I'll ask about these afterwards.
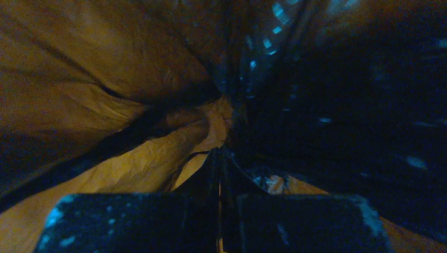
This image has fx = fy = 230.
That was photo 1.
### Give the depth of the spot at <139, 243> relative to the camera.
0.030 m.

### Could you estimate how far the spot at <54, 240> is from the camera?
0.030 m.

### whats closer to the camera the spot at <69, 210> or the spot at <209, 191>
The spot at <69, 210>.

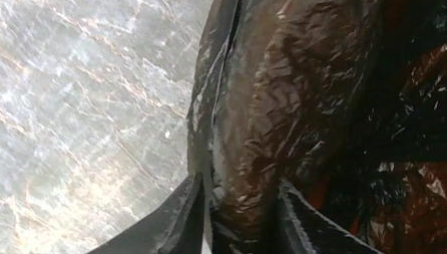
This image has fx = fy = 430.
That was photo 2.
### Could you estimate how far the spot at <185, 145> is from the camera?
0.347 m.

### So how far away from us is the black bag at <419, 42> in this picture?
0.160 m.

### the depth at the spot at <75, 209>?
0.346 m.

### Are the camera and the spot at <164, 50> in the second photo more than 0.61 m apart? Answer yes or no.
No.

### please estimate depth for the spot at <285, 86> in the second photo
0.102 m.

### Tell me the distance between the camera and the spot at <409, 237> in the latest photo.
0.265 m.

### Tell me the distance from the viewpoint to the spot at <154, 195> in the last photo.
0.352 m.

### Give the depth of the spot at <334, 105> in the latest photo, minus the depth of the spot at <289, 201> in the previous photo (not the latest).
0.079 m.

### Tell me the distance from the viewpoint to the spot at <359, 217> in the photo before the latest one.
0.032 m.

